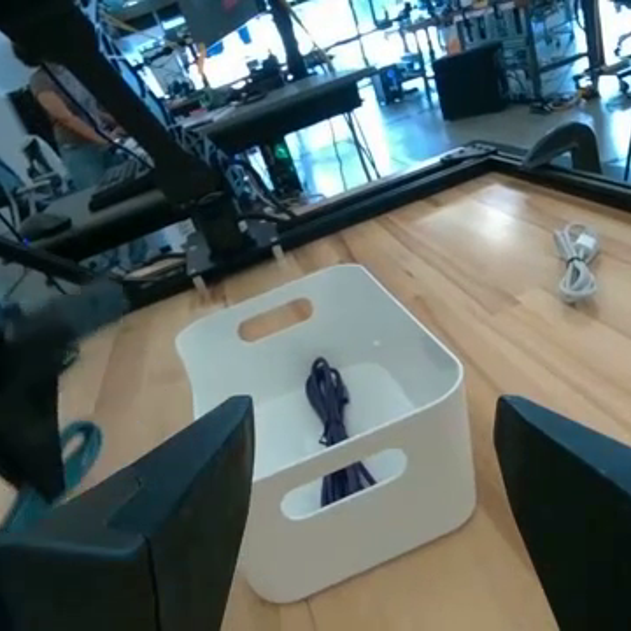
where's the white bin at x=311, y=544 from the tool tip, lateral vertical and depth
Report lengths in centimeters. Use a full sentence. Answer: The hand-frame displacement from the fingertips to the white bin at x=311, y=544 is 1.9 centimeters left, 13.6 centimeters down and 11.4 centimeters forward.
